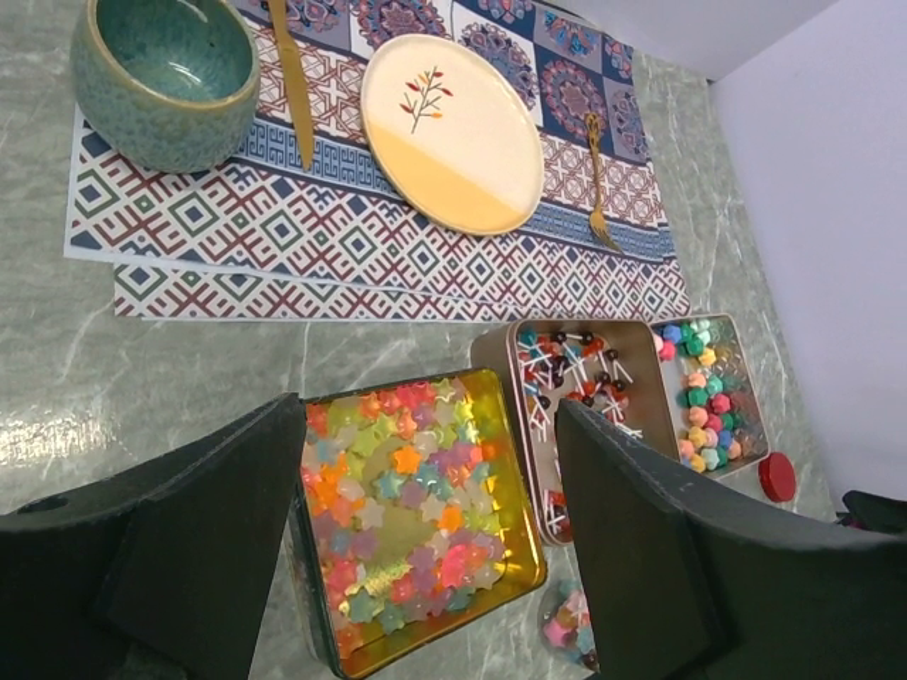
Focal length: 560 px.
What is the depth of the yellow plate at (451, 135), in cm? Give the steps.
Actual size ≈ 20.7 cm
Edges: (377, 51), (526, 219)
Size in pixels = √((526 - 377)² + (219 - 51)²) = 225 px
Distance from the camera = focal length × actual size / size in pixels = 560 × 20.7 / 225 = 51.5 cm
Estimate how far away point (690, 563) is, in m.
0.067
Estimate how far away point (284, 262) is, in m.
0.412
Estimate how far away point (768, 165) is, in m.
0.855
